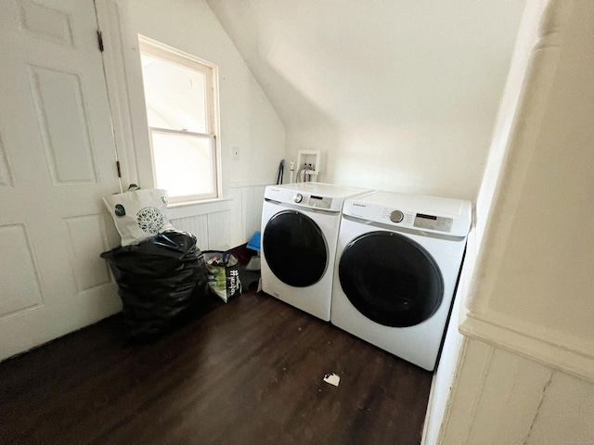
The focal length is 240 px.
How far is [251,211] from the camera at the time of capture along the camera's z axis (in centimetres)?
248

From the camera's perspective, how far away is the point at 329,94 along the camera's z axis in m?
1.90

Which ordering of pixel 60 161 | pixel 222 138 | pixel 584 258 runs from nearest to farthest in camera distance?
pixel 584 258 → pixel 60 161 → pixel 222 138

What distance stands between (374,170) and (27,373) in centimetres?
252

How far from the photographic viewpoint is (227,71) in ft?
6.54

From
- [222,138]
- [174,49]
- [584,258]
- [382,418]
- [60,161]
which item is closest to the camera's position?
[584,258]

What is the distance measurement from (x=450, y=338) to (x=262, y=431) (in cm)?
87

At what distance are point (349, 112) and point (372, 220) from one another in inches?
42.8

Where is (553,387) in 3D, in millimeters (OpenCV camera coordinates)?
(434, 279, 410)

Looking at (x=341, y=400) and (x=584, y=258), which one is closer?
(x=584, y=258)

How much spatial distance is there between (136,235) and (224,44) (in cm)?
161

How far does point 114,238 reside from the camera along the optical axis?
1.59 meters

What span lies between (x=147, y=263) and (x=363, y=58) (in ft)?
5.95

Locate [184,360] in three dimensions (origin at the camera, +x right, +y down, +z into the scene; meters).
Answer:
(-0.64, 0.78, 1.37)

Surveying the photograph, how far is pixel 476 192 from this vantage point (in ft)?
5.43

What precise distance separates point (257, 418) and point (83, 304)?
4.30 feet

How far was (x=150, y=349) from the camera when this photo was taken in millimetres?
1420

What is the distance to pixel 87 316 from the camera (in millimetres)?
1569

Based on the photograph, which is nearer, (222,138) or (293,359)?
(293,359)

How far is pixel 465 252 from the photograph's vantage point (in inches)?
44.9

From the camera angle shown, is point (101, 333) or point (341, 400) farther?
point (101, 333)

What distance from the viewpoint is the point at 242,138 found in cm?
223

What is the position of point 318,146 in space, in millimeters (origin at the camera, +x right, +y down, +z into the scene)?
(211, -732, 2346)
